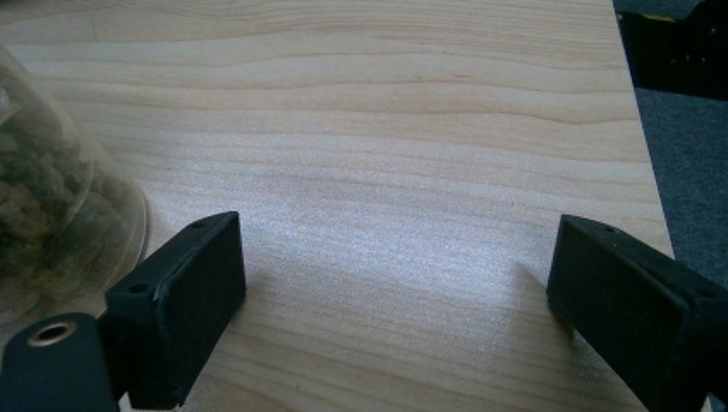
For this image, determine the depth of the surface at x=265, y=112. Report lengths in metres. Digits only.
Answer: 0.133
Say the depth of the surface at x=689, y=133. Report lengths in metres. Digits only.
Answer: 1.001
Q: distance between the surface at x=122, y=90 and the surface at x=689, y=133, in metres? Digits only.
Answer: 1.308
